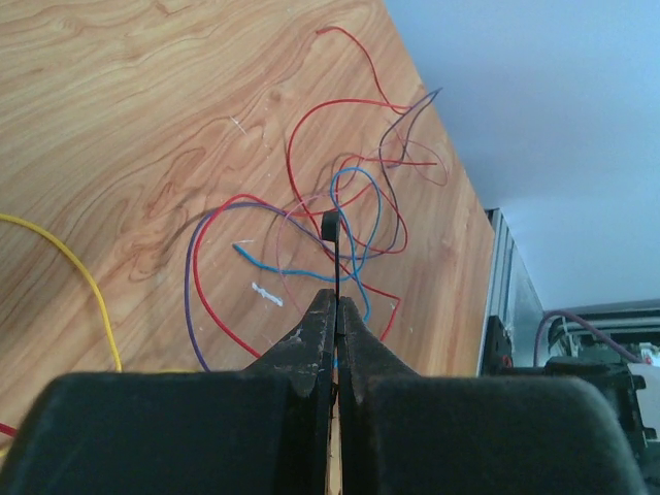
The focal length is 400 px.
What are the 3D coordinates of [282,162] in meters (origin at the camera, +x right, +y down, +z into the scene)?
(-0.036, -0.059, 0.267)

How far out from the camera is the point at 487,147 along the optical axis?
59.9 cm

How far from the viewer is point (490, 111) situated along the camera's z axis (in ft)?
1.84

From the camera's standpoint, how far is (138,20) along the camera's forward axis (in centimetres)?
20.1

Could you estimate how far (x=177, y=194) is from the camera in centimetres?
20.1

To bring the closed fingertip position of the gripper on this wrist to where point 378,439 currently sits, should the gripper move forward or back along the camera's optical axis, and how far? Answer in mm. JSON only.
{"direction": "back", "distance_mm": 118}

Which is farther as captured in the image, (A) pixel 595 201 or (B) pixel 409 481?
(A) pixel 595 201

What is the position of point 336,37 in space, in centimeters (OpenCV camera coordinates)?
(0.0, -18.8, 35.2)

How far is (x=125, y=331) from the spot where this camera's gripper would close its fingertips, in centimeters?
9.2

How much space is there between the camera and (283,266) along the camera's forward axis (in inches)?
9.86

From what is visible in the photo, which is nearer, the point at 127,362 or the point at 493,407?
the point at 493,407

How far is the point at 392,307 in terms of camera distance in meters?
0.34

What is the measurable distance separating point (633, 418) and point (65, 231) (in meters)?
0.47

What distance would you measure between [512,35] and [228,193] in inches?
17.53

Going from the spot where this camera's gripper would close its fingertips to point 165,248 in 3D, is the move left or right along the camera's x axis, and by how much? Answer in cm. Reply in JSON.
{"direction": "left", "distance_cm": 8.0}

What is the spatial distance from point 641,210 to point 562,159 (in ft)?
0.50

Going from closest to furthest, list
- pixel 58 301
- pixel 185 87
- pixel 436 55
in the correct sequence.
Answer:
pixel 58 301
pixel 185 87
pixel 436 55

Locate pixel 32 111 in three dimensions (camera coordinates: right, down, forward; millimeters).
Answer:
(-120, -55, 157)

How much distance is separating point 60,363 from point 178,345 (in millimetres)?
49

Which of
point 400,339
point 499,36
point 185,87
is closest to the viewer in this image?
point 185,87

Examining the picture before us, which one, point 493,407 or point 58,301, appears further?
point 58,301

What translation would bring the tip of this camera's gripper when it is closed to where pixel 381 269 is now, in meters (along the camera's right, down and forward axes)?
(0.038, -0.003, 0.190)

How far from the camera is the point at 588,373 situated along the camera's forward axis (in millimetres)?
394

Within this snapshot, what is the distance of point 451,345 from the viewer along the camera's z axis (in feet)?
1.39

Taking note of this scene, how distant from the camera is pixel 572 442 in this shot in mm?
30

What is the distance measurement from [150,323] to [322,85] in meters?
0.23

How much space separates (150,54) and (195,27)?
4.1cm
